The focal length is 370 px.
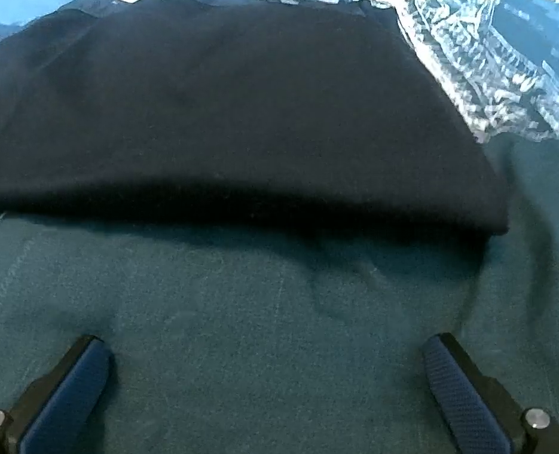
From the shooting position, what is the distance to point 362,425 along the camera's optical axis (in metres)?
0.082

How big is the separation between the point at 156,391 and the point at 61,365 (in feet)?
0.086

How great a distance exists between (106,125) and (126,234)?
1.91 inches

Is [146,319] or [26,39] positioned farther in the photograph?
[26,39]

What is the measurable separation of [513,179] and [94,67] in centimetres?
20.7

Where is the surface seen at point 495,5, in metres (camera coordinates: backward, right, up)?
(-0.248, 0.202, 0.206)

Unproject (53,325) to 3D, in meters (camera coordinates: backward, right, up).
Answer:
(-0.097, -0.071, -0.031)

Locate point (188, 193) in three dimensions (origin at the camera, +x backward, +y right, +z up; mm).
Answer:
(-109, -28, 10)

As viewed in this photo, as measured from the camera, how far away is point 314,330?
0.100 metres

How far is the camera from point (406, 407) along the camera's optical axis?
0.084m

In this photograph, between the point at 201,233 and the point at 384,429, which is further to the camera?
the point at 201,233

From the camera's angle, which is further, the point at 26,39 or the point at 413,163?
the point at 26,39

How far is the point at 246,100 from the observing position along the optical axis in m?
0.136

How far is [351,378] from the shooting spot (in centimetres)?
9.1

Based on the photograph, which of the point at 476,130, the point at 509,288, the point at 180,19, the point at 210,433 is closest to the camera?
the point at 210,433

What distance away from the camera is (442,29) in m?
0.227

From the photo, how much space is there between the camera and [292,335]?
98 mm

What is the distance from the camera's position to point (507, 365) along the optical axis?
89 mm

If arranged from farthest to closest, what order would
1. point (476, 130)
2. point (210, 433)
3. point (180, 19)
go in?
point (180, 19), point (476, 130), point (210, 433)

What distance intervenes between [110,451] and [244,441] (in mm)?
36

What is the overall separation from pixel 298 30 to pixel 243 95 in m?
0.074

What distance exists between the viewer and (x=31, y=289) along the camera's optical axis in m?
0.104

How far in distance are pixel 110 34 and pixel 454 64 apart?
0.210m
